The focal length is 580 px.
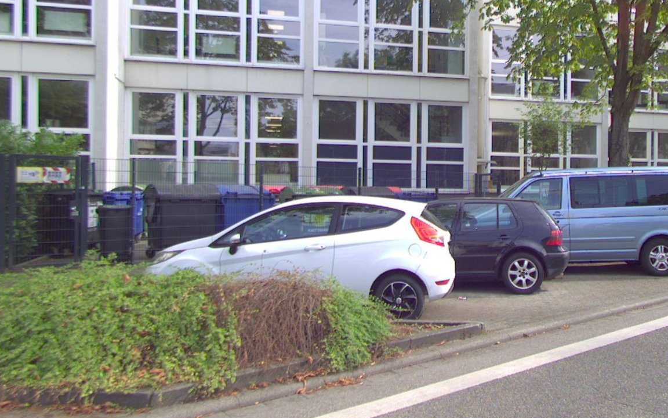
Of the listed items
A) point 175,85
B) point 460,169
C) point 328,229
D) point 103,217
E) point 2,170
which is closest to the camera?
point 328,229

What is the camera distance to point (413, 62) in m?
18.5

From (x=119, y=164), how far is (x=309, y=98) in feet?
18.9

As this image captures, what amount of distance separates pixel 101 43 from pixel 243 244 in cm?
1122

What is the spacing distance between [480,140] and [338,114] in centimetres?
589

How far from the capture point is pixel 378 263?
6.61m

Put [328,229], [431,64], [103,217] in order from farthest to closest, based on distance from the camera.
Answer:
[431,64], [103,217], [328,229]

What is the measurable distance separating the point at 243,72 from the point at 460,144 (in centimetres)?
728

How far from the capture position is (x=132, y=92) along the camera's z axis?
58.9 ft

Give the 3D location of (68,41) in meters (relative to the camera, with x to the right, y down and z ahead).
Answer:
(-6.79, -4.18, 15.71)

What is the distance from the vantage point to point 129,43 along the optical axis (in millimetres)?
17634

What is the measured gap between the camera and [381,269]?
6584 mm

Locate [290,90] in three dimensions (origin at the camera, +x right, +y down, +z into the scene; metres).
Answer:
(-1.29, -3.54, 18.07)

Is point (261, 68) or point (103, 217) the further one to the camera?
point (261, 68)

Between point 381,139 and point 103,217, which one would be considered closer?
point 103,217

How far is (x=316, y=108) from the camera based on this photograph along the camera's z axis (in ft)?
59.8

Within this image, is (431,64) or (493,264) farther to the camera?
(431,64)

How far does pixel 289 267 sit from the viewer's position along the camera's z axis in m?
6.80

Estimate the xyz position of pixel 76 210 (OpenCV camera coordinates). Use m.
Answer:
(-4.38, 0.01, 10.57)

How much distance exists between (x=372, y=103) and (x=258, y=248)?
1227cm

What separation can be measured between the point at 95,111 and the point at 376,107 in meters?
9.19

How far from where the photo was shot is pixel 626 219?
32.9 feet

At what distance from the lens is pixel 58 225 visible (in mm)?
12208
